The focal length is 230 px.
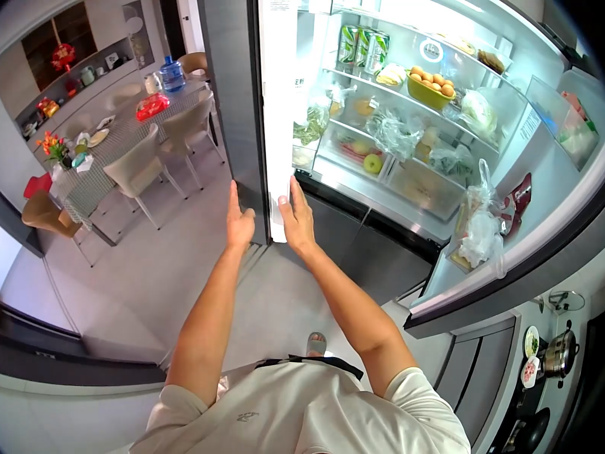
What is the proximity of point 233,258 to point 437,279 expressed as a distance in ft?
2.18

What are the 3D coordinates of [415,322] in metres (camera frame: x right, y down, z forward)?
(0.367, 0.297, 0.631)

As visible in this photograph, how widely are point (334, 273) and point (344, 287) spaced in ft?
0.11

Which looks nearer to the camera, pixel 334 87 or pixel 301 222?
pixel 301 222

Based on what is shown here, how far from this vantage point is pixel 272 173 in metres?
0.52

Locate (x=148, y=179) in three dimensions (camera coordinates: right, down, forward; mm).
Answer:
(-1090, -347, 1376)

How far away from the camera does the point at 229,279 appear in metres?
0.44

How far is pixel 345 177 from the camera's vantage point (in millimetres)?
953

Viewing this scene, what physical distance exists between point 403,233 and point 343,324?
2.055 feet

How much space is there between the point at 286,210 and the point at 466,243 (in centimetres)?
37.5

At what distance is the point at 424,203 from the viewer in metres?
0.85

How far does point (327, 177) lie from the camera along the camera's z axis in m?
0.97

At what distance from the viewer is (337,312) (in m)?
0.44

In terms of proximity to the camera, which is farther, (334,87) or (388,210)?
(388,210)

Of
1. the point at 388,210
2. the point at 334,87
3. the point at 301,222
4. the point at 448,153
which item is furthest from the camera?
the point at 388,210

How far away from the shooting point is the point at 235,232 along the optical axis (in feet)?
1.58

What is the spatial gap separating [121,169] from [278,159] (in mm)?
1325

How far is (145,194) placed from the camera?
6.102 ft

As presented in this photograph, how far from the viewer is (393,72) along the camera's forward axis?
67.1cm

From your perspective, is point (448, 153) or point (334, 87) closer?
point (448, 153)

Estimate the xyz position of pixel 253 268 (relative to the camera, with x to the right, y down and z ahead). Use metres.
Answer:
(-0.337, 0.291, 1.566)

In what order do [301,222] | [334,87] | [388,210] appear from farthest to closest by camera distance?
[388,210] → [334,87] → [301,222]

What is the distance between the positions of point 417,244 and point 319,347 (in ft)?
2.87
